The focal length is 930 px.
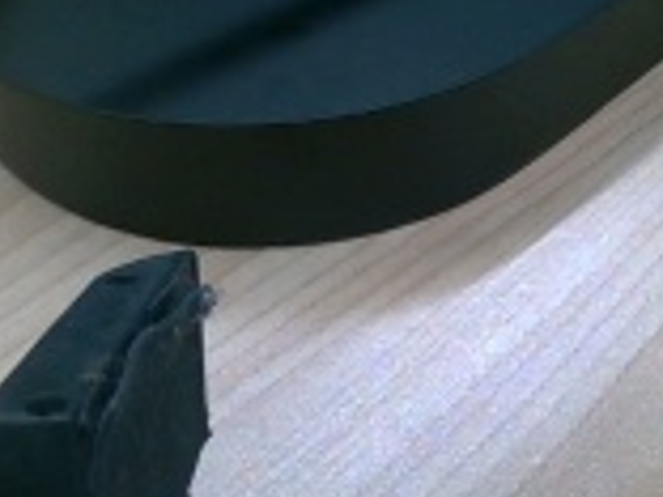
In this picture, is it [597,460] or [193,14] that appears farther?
[193,14]

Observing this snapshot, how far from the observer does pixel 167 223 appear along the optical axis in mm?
170

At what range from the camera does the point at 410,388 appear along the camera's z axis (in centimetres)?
15.1

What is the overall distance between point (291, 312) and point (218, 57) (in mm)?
71

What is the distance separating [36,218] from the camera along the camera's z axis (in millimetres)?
181

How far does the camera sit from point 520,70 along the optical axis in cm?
16.0

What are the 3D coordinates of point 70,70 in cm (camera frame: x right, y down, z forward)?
(-5.7, -3.9, 20.7)

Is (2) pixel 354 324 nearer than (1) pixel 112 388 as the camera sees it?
No

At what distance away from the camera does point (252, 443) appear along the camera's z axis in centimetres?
14.7

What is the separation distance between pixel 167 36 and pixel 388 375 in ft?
0.34

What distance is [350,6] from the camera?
0.709ft

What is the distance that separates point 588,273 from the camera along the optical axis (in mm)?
164

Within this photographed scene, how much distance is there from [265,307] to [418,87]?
0.06 meters

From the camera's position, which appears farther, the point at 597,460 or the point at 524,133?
the point at 524,133

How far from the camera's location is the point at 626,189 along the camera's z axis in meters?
0.18

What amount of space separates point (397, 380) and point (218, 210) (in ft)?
0.14

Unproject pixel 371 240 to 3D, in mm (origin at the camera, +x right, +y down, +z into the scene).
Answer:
(8, -1, 172)
